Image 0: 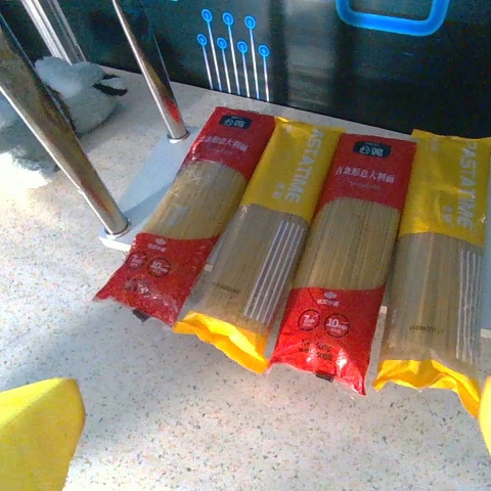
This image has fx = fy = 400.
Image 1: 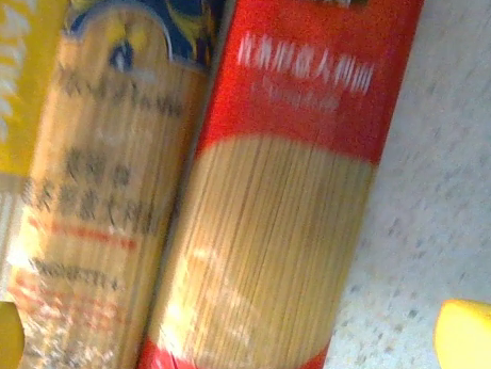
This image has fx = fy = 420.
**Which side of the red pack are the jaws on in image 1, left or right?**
left

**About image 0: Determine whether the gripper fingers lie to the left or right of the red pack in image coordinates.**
right

